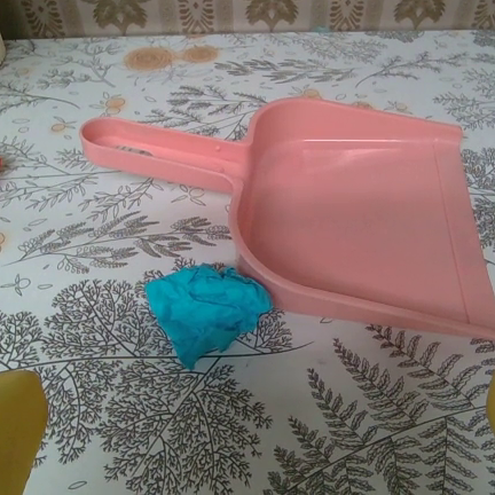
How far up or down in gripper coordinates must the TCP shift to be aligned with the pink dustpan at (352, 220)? 2.9 centimeters down
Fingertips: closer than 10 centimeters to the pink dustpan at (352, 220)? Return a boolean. False
